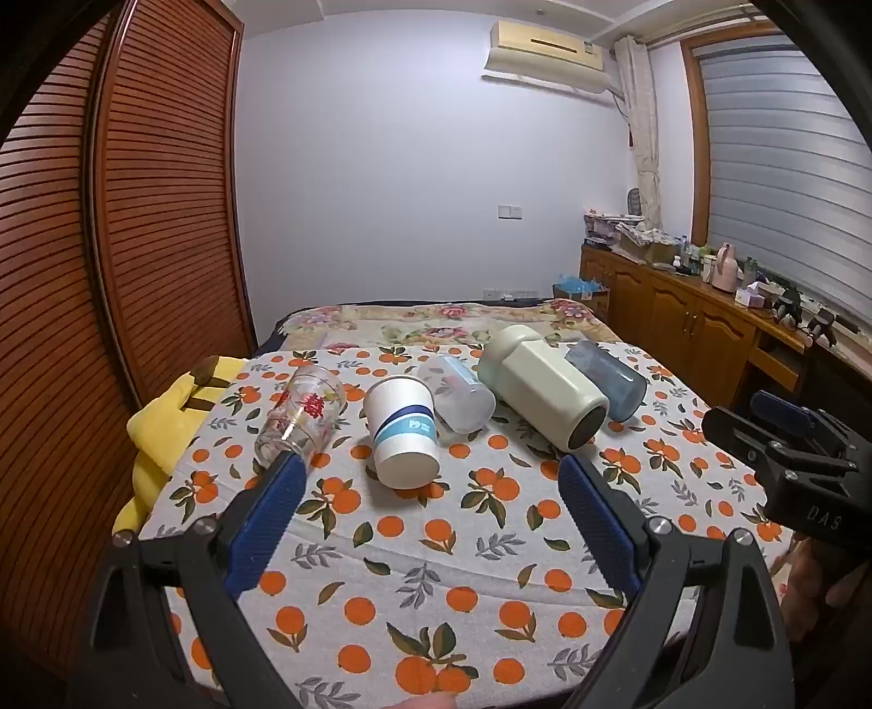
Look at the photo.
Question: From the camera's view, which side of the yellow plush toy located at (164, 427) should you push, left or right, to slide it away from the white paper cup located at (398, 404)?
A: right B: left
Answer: A: right

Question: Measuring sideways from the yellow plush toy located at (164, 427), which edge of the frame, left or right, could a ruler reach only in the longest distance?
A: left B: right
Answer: B: right

